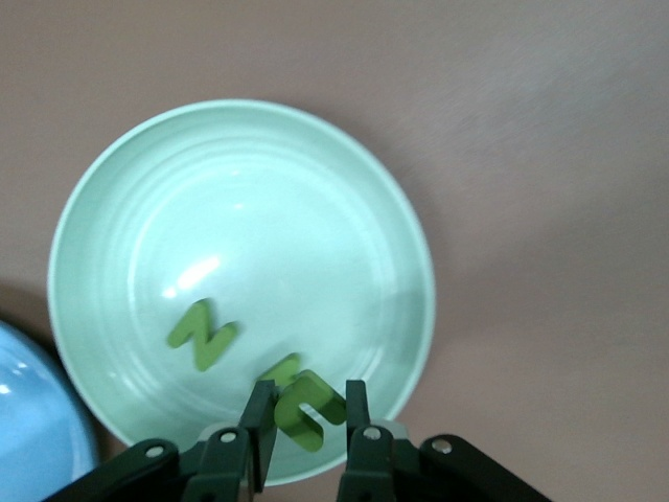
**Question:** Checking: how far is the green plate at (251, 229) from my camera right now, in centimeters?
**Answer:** 22.1

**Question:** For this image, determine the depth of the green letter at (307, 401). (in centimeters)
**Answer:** 14.8

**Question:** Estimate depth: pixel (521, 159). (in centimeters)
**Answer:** 21.2

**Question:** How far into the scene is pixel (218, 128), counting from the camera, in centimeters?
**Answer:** 20.4

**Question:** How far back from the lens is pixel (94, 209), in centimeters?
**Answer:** 21.3

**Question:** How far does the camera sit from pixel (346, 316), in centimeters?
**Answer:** 22.1

